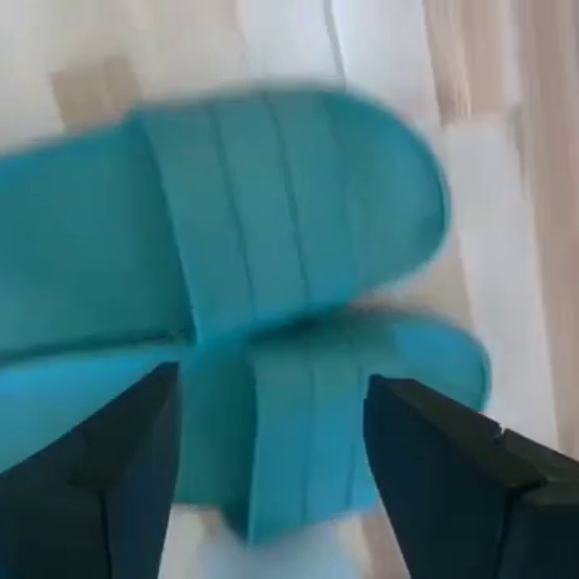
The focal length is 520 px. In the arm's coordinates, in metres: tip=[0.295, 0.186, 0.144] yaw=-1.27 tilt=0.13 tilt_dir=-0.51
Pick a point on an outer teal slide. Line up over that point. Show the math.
Outer teal slide: pixel (190, 225)
Where the gripper would land: (223, 273)
Offset right in the image ≈ -0.013 m
Offset up in the image ≈ 0.019 m
Image right, in the arm's axes = (cos(yaw), sin(yaw)) = (cos(-1.27), sin(-1.27)) = (0.296, -0.955)
Image up, in the arm's axes = (-sin(yaw), cos(yaw)) = (0.955, 0.296)
Move = offset right × image right + offset up × image up = -0.013 × (0.296, -0.955) + 0.019 × (0.955, 0.296) = (0.014, 0.018) m
New position = tip + move = (0.295, 0.186) + (0.014, 0.018) = (0.309, 0.204) m
Length of the move = √(0.014² + 0.018²) = 0.023 m
Lined up before the move (within 0.02 m)? 0.023 ≥ 0.02, so no
